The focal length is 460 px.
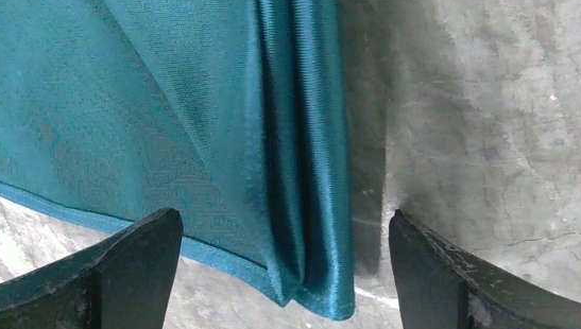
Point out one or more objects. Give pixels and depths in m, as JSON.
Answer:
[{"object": "napkin", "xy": [119, 84], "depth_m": 0.183}]

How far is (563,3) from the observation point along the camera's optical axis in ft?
0.368

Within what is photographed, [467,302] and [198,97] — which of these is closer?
[467,302]

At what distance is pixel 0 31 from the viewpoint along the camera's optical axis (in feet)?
0.668

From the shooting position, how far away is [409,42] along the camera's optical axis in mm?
132

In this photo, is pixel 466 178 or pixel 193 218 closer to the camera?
pixel 466 178

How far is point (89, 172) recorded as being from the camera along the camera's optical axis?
8.23 inches

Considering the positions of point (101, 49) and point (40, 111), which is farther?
point (40, 111)

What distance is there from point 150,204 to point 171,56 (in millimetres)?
66

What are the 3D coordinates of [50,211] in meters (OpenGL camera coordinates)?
(-0.117, -0.023, -0.226)

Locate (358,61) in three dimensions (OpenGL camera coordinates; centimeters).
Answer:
(2.1, 3.2, -14.0)

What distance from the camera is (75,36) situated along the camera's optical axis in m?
0.185

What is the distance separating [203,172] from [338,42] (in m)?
0.074

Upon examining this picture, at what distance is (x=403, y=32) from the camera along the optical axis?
131 millimetres

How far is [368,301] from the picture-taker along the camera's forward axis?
16.8 cm

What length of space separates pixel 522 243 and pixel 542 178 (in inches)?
0.85

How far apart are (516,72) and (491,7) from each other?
19 millimetres

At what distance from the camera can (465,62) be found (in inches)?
4.99
